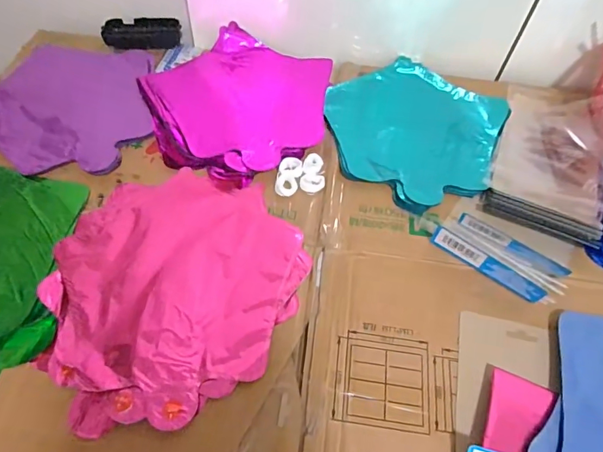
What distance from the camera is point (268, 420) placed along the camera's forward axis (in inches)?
13.93

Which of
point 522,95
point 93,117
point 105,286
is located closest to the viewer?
point 105,286

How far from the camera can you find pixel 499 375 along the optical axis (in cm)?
37.5

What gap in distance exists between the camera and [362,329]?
404 mm

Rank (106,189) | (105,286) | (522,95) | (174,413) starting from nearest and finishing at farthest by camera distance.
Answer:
(174,413)
(105,286)
(106,189)
(522,95)

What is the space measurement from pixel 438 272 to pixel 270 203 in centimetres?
19.2

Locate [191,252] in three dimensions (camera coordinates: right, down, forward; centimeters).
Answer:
(-11.1, 2.6, 42.6)

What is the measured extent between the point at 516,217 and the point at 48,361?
0.49m

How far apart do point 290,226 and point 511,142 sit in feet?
1.00

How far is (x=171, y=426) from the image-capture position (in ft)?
1.10

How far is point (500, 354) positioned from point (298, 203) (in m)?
0.25

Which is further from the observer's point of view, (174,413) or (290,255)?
(290,255)

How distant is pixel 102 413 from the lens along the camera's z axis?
0.34 meters

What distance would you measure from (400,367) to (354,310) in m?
0.07

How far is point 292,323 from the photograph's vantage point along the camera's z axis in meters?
0.40

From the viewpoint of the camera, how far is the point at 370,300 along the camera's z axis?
1.379ft

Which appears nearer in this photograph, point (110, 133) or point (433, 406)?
point (433, 406)

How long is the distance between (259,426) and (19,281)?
267 mm

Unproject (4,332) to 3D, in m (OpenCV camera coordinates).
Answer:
(-0.269, 0.096, 0.371)

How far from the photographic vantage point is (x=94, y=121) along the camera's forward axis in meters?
0.53

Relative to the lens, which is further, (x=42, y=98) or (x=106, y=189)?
(x=42, y=98)

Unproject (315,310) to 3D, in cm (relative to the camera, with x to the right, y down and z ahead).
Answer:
(1.3, 8.2, 41.2)

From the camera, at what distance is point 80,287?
0.40 meters
